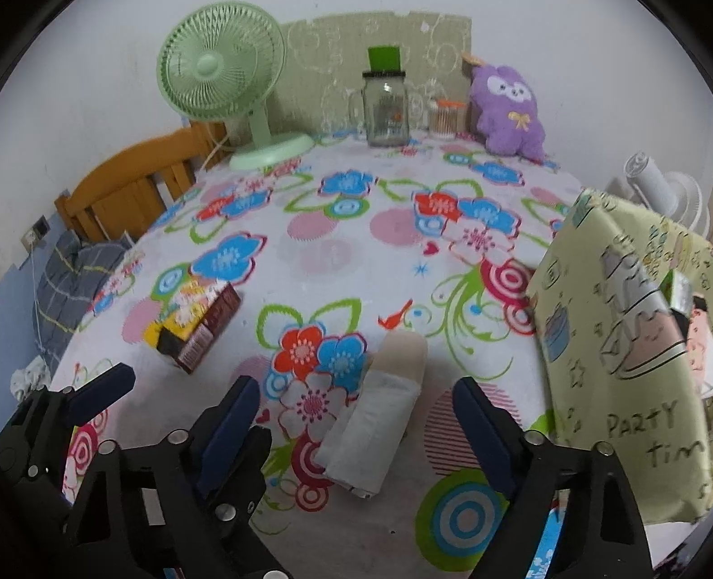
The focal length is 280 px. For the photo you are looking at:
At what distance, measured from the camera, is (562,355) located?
0.116 meters

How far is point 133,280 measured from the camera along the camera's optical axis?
0.253 metres

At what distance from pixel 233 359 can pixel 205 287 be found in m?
0.059

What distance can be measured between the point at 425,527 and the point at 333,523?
0.146 feet

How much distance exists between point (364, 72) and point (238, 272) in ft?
1.227

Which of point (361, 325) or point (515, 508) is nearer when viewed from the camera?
point (515, 508)

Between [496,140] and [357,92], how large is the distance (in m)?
0.293

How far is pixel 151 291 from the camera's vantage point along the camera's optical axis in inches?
9.17

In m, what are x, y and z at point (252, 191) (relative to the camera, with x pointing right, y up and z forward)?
(-0.147, 0.141, 0.359)

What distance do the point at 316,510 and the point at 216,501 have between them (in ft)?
0.210

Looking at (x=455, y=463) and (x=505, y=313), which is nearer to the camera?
(x=455, y=463)

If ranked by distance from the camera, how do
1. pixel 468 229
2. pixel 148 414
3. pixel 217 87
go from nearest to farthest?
pixel 148 414, pixel 468 229, pixel 217 87

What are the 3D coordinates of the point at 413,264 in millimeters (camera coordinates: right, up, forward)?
(45, 20, 216)

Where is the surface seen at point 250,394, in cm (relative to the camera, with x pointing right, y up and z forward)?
(-4.3, -4.2, 10.1)

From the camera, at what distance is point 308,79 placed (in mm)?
450

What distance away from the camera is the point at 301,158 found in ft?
1.413

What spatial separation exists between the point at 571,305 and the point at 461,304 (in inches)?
3.24

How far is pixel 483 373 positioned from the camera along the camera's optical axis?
0.482ft

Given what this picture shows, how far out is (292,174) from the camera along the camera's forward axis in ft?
1.254

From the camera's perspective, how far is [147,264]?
0.272 m

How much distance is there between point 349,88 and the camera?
46.4 cm

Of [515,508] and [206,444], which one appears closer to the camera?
[515,508]

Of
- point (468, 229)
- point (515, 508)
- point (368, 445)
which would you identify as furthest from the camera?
point (468, 229)
